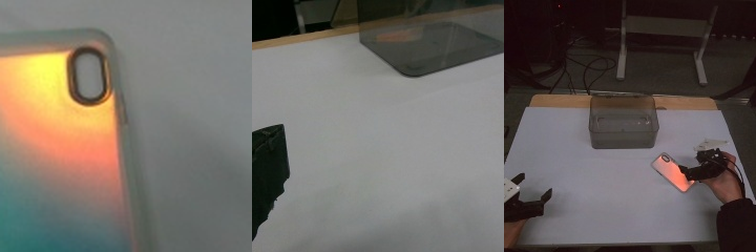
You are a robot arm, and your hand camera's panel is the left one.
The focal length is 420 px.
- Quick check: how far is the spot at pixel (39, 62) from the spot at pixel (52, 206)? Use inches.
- 2.8 in
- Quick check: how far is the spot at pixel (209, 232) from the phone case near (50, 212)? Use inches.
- 2.6 in
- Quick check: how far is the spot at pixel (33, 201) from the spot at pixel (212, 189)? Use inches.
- 3.1 in
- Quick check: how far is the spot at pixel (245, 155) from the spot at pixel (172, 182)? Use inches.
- 1.5 in
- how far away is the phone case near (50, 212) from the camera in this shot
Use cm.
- 17.0 cm
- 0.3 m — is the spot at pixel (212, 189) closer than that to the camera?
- Yep
